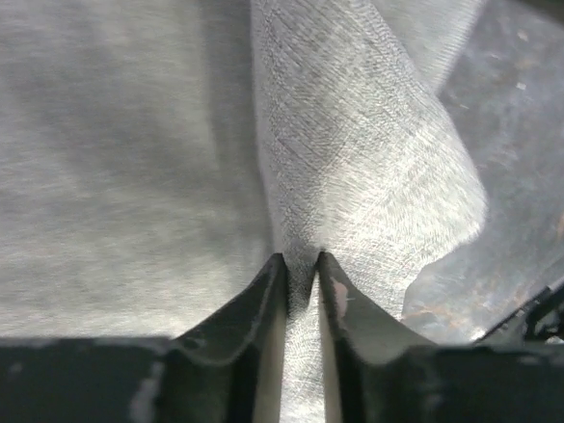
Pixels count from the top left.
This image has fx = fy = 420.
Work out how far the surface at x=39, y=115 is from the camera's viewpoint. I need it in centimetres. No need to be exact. 11 cm
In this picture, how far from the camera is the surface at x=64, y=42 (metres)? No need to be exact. 0.10 m
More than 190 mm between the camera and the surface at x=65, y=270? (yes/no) no
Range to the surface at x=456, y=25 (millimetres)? 155 mm
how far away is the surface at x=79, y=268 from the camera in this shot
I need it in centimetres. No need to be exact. 13 cm
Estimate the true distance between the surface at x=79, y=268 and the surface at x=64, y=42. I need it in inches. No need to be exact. 3 in
